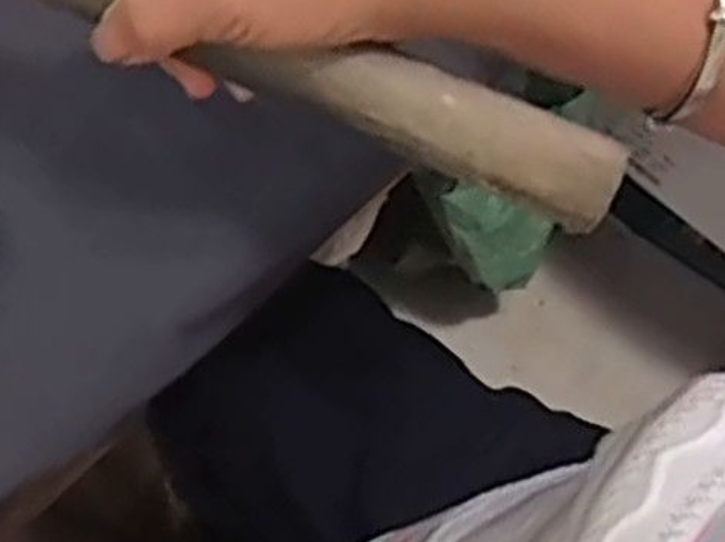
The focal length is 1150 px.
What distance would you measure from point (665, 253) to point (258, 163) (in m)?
0.661

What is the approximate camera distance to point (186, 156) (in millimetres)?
425

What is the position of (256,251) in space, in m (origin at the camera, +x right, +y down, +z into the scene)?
(-0.039, -0.007, 0.427)

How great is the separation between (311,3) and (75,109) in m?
0.141

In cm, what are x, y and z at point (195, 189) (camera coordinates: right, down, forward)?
(-6.2, -3.0, 42.5)

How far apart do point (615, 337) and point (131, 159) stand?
65.0cm

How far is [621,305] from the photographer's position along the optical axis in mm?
1010

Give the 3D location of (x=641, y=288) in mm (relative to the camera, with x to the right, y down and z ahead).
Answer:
(234, 13, 1013)

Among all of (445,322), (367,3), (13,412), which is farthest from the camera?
(445,322)

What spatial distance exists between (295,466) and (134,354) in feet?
0.366

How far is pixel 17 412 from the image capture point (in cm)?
39.7

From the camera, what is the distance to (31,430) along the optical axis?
396mm

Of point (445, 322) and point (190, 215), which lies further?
point (445, 322)

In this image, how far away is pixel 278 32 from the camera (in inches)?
12.85

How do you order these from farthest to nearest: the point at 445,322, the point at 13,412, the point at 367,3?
1. the point at 445,322
2. the point at 13,412
3. the point at 367,3

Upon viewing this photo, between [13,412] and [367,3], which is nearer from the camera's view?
[367,3]

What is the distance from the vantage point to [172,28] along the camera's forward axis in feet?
1.071

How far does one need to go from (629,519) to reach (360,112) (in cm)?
13.8

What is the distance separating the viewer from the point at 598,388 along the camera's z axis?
3.212 feet

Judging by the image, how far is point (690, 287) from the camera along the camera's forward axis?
1.015 metres

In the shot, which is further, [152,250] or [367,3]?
[152,250]

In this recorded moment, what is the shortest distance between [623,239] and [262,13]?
74.2 centimetres

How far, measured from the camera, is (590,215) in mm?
352
